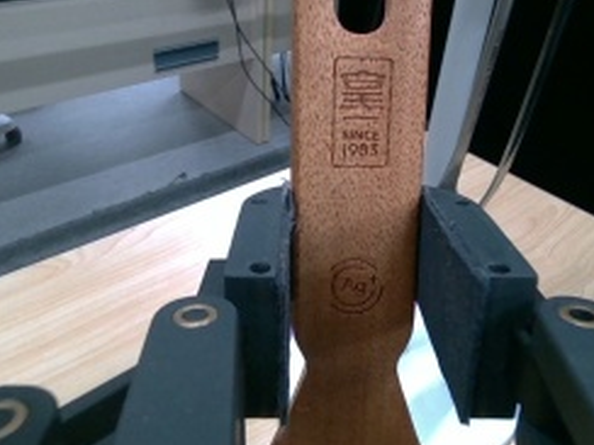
- pixel <108, 30> compared to pixel <378, 258>, nearer: pixel <378, 258>
- distance from camera to the brown wooden spatula at <359, 154>: 0.10 meters
- distance camera to pixel <188, 210>: 0.57 meters
- foreground pick, pixel <191, 42> vs pixel <271, 365>: pixel <271, 365>
